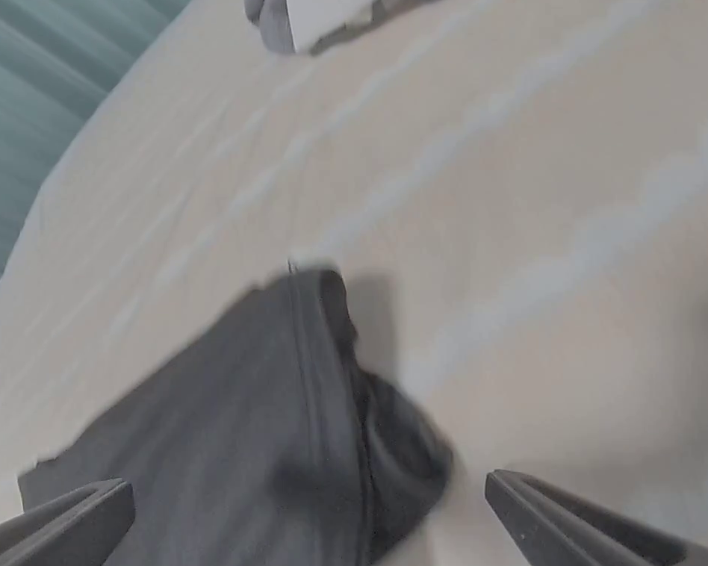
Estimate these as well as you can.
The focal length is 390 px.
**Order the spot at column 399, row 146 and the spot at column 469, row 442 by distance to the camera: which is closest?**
spot at column 469, row 442

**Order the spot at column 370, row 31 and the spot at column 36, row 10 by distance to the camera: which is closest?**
spot at column 370, row 31

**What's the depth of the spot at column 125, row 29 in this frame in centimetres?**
112.3

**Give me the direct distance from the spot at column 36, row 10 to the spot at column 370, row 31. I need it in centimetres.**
156.6

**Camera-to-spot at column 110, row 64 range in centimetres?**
120.2

